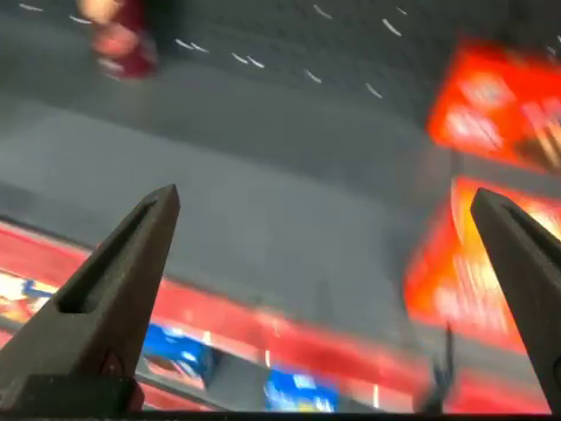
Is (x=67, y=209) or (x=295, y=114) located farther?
(x=295, y=114)

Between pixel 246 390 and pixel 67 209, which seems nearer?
pixel 67 209

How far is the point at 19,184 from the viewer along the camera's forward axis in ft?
1.136

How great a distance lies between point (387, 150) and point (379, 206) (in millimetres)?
77

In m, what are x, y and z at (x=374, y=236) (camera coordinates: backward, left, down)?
(-0.316, -0.079, 0.022)

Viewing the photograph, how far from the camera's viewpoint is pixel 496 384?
24.0 cm

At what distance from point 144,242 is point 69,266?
254mm

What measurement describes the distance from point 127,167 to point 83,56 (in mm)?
216

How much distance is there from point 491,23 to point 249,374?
0.586 metres

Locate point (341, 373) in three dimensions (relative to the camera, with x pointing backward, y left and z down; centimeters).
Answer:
(-27.2, -4.4, 11.7)

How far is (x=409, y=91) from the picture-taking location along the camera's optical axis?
17.30 inches

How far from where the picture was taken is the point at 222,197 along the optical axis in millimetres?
342

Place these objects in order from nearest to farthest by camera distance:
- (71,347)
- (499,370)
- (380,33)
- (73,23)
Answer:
(71,347), (499,370), (380,33), (73,23)

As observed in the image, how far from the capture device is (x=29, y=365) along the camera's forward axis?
67mm

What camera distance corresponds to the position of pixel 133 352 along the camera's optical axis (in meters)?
0.090

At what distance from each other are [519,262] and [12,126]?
1.490 feet

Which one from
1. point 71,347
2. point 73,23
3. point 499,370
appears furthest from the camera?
point 73,23

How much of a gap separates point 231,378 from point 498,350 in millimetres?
471

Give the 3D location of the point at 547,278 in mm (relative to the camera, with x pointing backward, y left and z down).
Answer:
(-82, -60, 15)

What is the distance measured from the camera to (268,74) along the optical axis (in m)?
0.463

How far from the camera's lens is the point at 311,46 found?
0.446 meters

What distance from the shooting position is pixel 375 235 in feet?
1.041

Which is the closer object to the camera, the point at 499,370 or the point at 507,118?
the point at 499,370
